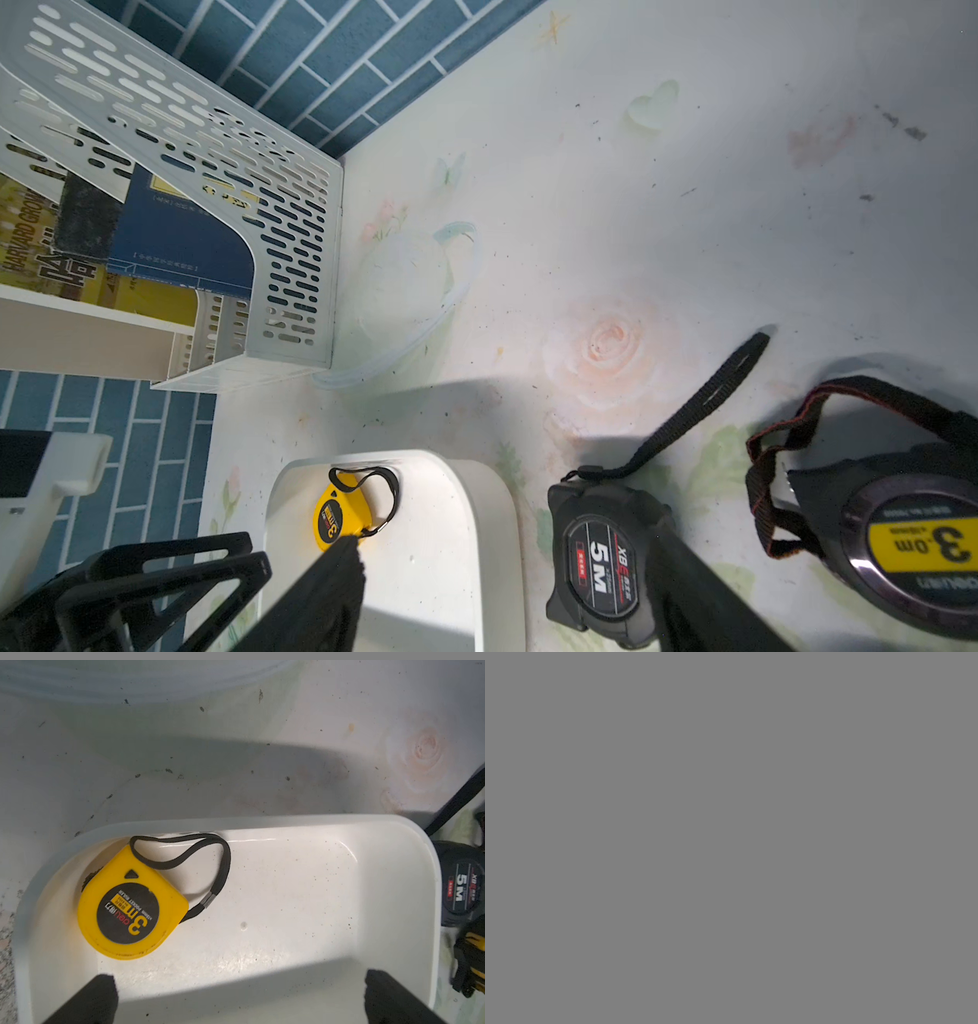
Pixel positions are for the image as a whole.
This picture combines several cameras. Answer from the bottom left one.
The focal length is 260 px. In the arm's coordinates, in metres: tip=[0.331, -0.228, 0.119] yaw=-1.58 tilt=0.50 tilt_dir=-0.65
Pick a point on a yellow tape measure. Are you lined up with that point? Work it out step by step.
Yellow tape measure: at (131, 905)
Where the gripper would land: (196, 891)
Offset right in the picture ≈ -0.042 m
Offset up in the picture ≈ 0.003 m
Picture right, in the arm's axes = (cos(yaw), sin(yaw)) = (cos(-1.58), sin(-1.58)) = (-0.009, -1.000)
Picture up, in the arm's axes = (-sin(yaw), cos(yaw)) = (1.000, -0.009)
Move = offset right × picture right + offset up × picture up = -0.042 × (-0.009, -1.000) + 0.003 × (1.000, -0.009) = (0.003, 0.042) m
Target = tip + move = (0.331, -0.228) + (0.003, 0.042) = (0.334, -0.186) m
Length of the move = √(0.003² + 0.042²) = 0.042 m
Lined up (within 0.02 m)? 0.042 ≥ 0.02, so no
